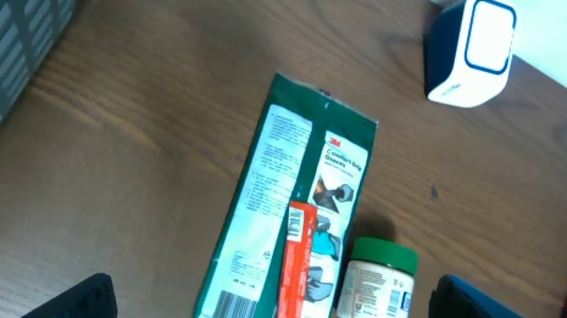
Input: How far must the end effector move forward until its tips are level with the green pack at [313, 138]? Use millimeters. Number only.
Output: 328
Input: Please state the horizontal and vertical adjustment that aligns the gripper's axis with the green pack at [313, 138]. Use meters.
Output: right by 0.048 / down by 0.102
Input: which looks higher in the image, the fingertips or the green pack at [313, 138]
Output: the green pack at [313, 138]
